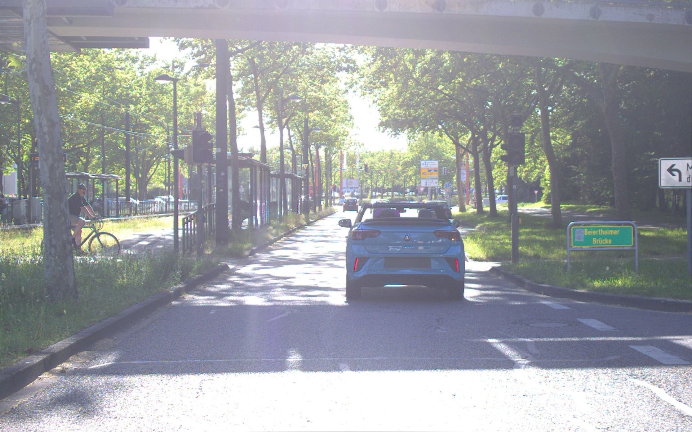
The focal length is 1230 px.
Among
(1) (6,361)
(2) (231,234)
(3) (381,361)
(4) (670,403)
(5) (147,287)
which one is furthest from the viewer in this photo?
(2) (231,234)

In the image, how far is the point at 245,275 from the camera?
23.5 meters

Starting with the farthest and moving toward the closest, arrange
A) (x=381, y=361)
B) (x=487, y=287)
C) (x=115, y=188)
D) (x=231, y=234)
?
(x=115, y=188) > (x=231, y=234) > (x=487, y=287) > (x=381, y=361)

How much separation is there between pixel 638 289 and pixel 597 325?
10.8 feet

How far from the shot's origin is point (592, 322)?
15.0m

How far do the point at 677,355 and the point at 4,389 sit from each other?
6.18 metres

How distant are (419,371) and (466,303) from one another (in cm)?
729

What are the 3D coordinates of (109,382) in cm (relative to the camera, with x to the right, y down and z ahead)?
(-189, 138, 999)

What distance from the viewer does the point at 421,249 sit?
17.4m

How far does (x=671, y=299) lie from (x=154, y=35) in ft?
50.2

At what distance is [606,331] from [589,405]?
527cm

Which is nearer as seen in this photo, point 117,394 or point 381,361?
point 117,394

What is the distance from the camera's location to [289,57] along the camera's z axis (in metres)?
50.8

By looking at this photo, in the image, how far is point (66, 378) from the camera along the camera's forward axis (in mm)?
10321

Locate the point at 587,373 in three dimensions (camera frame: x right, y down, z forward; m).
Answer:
(2.06, 1.36, 10.43)

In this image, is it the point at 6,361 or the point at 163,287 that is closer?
the point at 6,361

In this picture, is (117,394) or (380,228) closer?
(117,394)

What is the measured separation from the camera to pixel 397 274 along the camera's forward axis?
17327mm

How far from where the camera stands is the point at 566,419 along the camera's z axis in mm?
8280

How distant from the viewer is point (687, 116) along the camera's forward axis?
59.0 metres

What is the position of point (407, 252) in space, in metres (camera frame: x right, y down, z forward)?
(0.90, 0.57, 17.38)

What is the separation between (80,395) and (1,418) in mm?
1046

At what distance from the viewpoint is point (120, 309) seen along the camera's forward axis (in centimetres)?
1436
